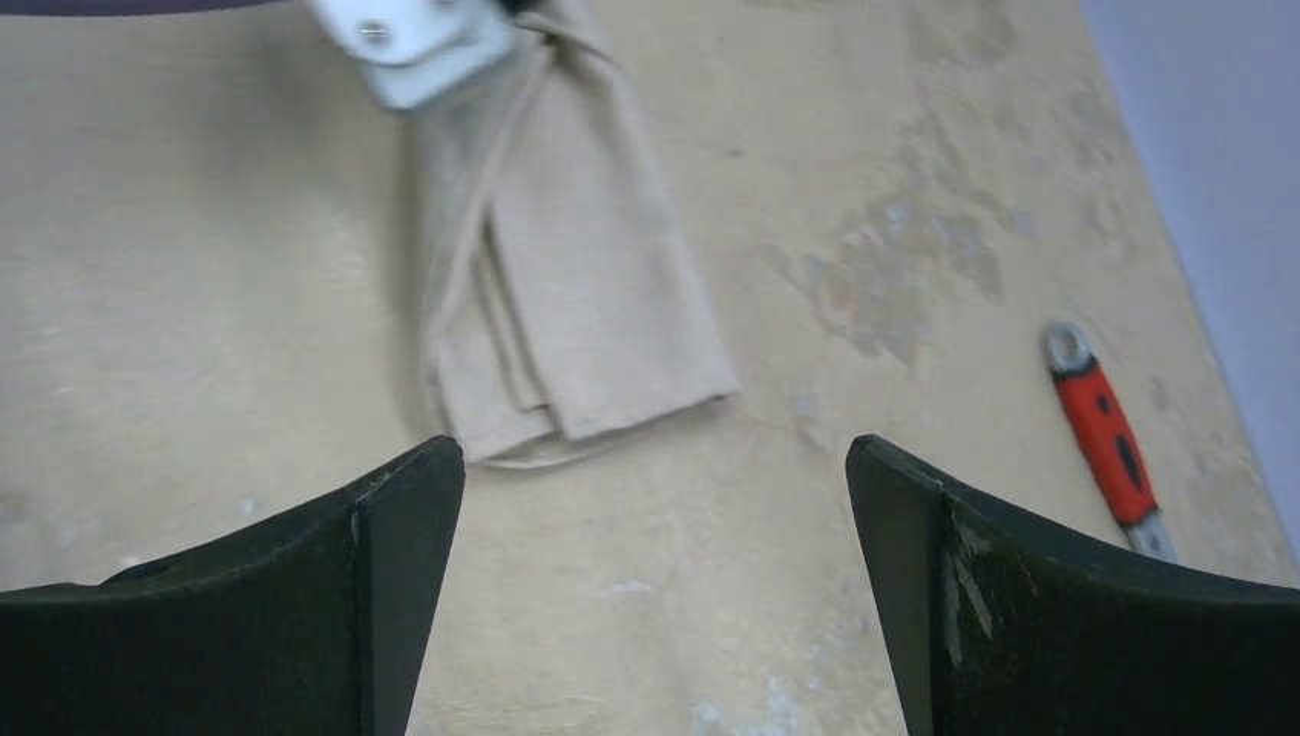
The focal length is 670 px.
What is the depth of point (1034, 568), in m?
0.077
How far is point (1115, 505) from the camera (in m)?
0.415
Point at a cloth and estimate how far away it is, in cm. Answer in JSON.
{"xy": [571, 336], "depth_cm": 31.7}
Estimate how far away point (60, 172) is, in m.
0.261
